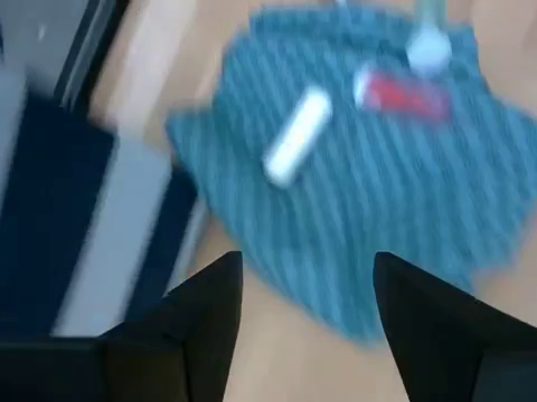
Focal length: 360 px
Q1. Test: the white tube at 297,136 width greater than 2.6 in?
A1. No.

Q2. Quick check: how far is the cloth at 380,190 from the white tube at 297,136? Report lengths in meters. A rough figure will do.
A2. 0.08 m.

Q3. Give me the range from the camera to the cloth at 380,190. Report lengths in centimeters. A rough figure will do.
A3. 29 cm.

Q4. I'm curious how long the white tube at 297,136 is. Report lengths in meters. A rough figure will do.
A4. 0.09 m.

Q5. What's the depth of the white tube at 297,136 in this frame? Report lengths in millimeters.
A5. 306 mm.

